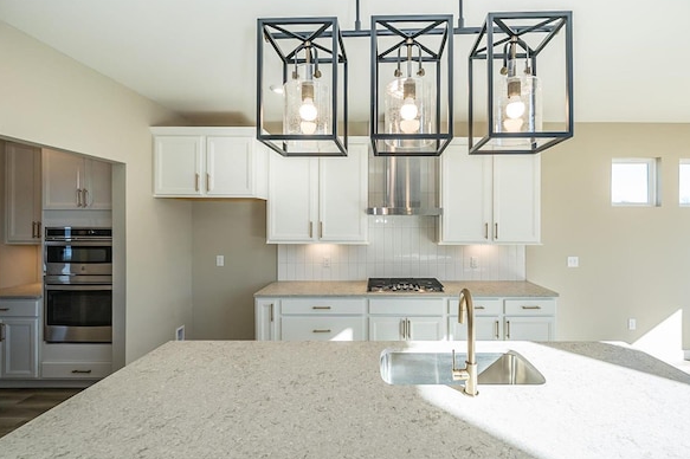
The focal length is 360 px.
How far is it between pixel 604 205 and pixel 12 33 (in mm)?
4984

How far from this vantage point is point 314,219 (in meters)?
3.49

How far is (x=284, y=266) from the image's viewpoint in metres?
3.85

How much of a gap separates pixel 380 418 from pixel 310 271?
283 centimetres

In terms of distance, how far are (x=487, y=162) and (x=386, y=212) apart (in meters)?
1.11

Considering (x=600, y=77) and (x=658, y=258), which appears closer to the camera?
(x=600, y=77)

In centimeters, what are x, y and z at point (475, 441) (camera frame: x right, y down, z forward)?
(34, 55, 92)

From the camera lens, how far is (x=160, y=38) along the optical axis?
217cm

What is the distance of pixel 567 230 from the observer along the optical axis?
3775 millimetres

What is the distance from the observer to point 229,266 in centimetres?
391

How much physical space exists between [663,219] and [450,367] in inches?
147

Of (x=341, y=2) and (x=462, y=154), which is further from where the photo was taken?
(x=462, y=154)

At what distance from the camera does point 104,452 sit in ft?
2.92

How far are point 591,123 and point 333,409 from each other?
4.11 meters

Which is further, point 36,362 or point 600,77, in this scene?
point 36,362

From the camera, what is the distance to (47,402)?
2999mm

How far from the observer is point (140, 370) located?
140 centimetres

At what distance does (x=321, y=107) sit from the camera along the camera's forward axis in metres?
1.11

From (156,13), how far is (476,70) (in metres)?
2.01

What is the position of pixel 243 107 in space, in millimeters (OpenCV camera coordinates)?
(-968, -1165, 3436)

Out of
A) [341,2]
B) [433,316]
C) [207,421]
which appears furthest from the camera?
[433,316]

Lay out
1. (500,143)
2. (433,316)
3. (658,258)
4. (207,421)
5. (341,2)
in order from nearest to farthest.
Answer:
(207,421) < (500,143) < (341,2) < (433,316) < (658,258)

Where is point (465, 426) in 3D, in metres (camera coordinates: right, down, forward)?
(0.34, 0.55, 0.99)
